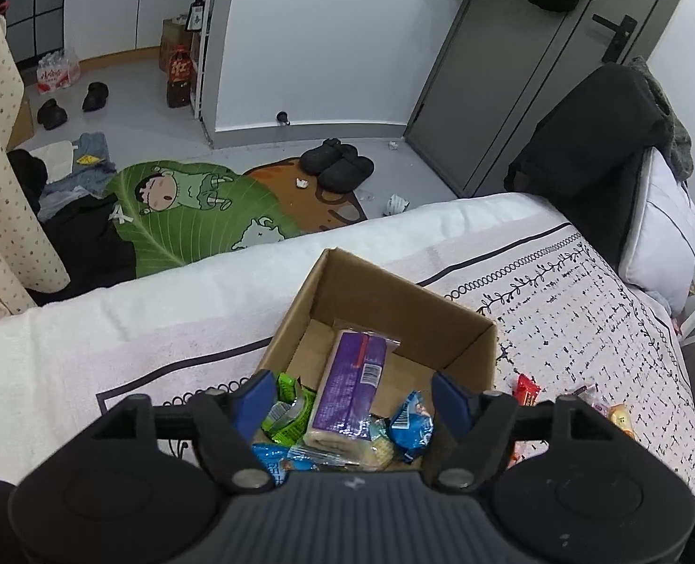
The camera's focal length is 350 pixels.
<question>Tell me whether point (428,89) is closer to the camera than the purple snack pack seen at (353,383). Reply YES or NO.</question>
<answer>NO.</answer>
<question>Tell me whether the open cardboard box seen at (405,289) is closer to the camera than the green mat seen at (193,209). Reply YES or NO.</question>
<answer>YES.</answer>
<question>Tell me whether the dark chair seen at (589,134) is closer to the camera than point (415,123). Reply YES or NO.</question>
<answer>YES.</answer>
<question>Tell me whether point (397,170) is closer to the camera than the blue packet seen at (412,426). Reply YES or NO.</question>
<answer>NO.</answer>
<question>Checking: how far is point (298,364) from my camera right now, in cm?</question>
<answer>29.8 centimetres.</answer>
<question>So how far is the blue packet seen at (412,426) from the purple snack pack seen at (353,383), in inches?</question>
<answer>2.3 inches.</answer>
